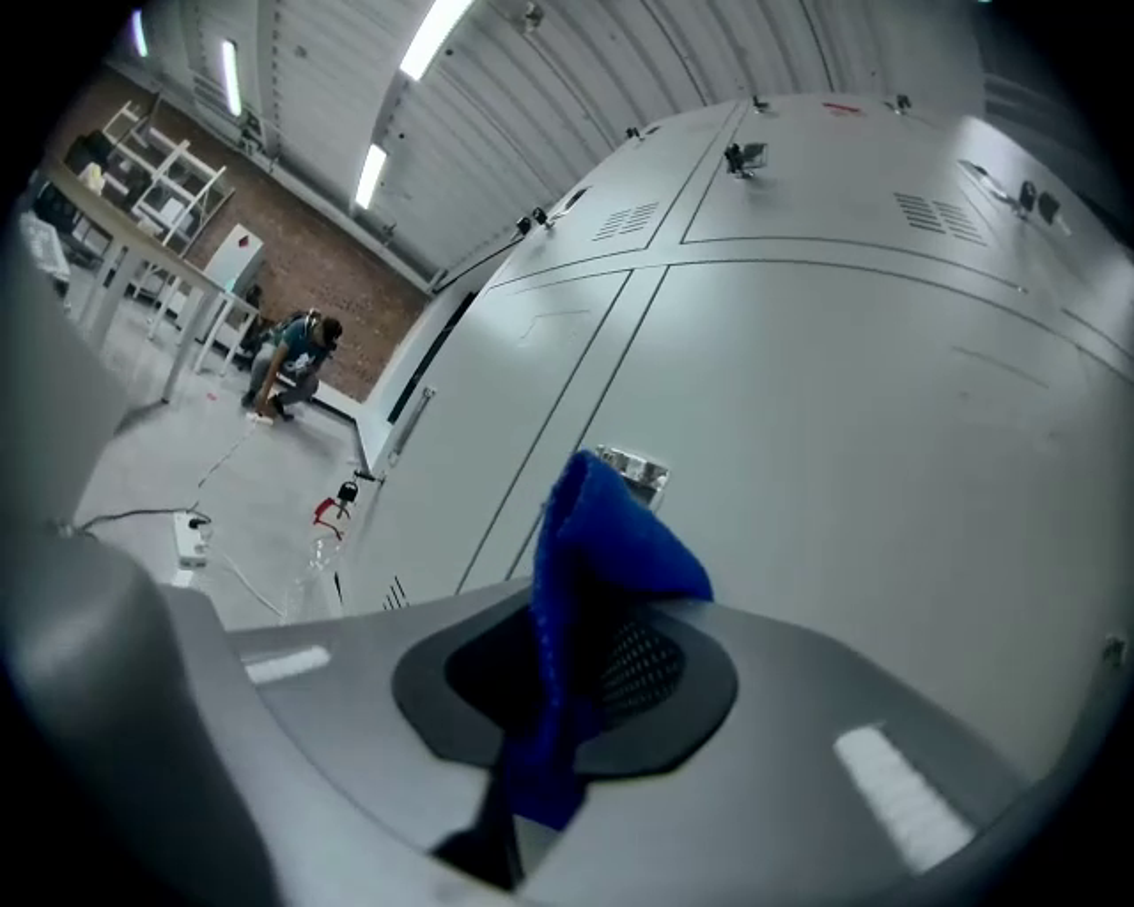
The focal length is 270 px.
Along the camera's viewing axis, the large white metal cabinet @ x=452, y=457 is 21.6 cm out.
